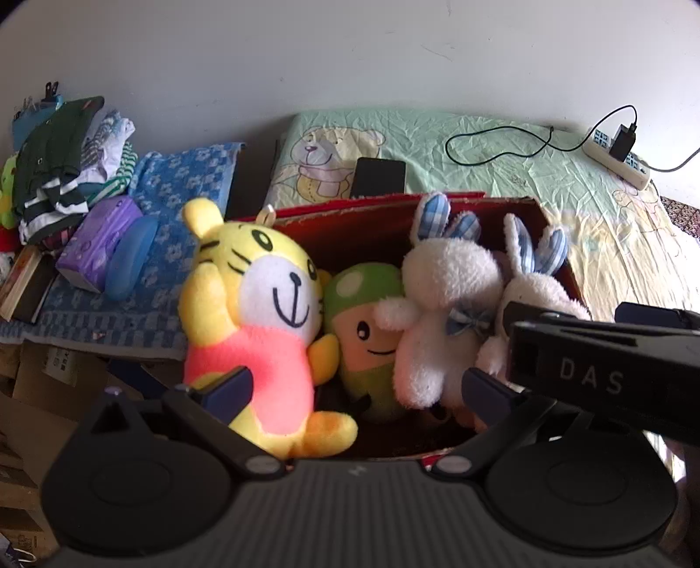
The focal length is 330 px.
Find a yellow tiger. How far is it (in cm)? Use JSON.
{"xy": [258, 315], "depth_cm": 18.6}
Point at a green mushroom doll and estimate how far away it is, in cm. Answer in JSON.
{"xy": [367, 323], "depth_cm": 22.8}
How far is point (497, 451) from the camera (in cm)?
6.2
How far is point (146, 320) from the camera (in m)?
0.355
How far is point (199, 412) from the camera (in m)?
0.077
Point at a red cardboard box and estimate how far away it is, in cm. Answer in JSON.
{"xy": [376, 218], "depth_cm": 25.7}
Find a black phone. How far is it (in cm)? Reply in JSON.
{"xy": [378, 176], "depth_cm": 43.2}
